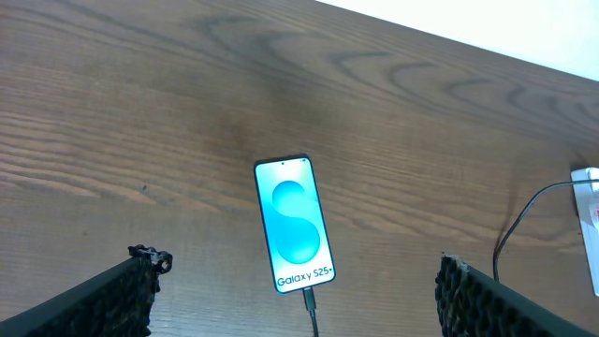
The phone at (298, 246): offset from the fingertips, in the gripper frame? Left: 0.4cm, then down: 17.5cm, then forward: 21.9cm
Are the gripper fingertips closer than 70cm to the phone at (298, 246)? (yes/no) Yes
